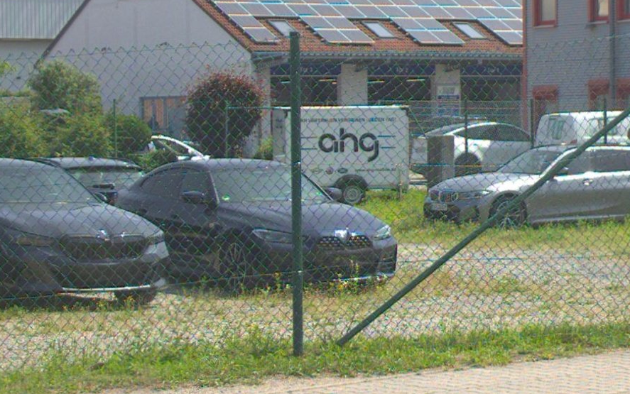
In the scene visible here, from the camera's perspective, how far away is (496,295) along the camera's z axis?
87.5 ft

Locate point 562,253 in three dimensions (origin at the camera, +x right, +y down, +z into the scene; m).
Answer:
(3.45, 0.79, 33.84)

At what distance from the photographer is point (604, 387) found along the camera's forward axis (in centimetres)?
1364

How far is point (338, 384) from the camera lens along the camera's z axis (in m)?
13.6

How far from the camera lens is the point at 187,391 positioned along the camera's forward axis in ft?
43.4

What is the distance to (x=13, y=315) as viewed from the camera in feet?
78.6

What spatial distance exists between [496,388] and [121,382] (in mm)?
2066

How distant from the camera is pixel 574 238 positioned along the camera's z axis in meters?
36.9

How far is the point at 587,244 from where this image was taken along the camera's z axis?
117ft

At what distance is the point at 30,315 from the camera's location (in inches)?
945

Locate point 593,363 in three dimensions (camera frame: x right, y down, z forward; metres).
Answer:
(1.69, 1.01, 14.72)

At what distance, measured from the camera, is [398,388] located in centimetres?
1340

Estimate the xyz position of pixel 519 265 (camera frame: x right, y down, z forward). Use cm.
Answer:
(268, 89, 3176)
